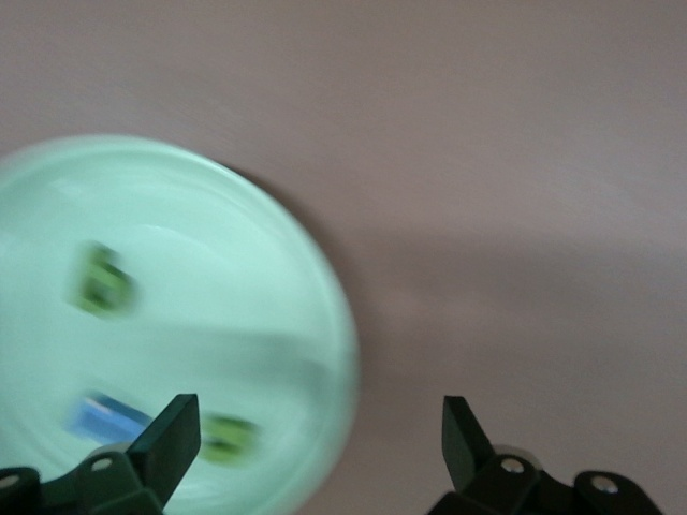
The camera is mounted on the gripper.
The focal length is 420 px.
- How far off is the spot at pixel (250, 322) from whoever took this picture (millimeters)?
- The depth is 208 mm.
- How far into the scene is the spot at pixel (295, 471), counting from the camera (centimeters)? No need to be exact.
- Looks like 21 cm.
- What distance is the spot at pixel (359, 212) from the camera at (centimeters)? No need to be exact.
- 21 cm or so.
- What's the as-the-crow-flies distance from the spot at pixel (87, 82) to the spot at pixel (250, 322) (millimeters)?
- About 140 mm.
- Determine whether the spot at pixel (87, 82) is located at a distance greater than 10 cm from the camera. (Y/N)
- Y
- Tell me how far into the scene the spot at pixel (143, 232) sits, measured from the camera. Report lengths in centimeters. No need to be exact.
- 20 cm.
